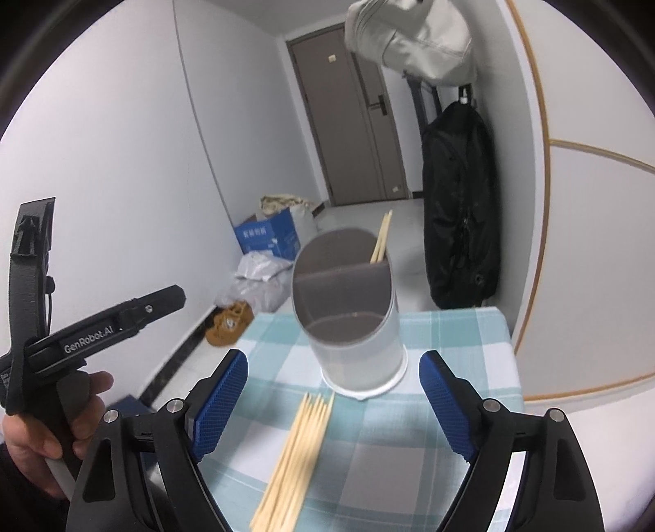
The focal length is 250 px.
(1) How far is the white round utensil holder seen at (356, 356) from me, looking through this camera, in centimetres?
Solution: I'd say 24.1 centimetres.
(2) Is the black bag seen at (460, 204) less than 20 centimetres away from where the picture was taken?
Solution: No
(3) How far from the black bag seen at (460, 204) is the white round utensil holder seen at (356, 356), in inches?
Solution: Approximately 12.9 inches.
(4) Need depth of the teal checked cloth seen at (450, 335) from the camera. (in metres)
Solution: It's 0.332 metres away.
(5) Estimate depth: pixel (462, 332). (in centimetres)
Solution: About 32.8 centimetres.
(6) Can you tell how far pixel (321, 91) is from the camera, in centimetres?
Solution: Roughly 196.7 centimetres from the viewpoint.
